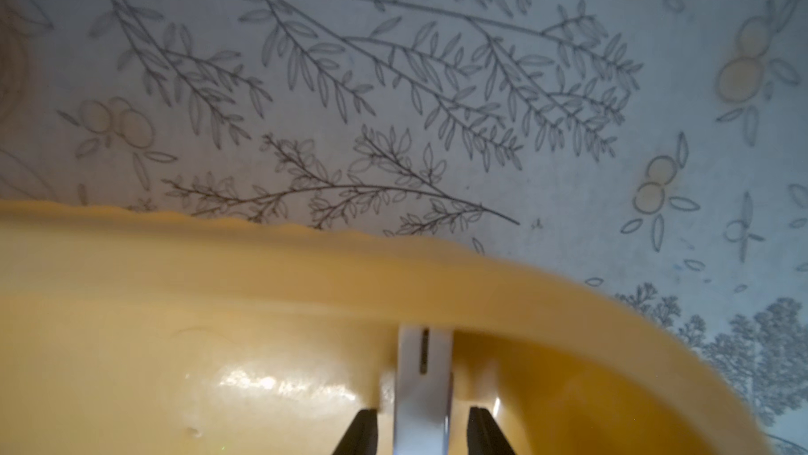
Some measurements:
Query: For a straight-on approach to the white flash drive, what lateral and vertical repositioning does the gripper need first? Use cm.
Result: left 0.1 centimeters; up 1.3 centimeters
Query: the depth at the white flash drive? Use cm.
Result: 8.6 centimeters
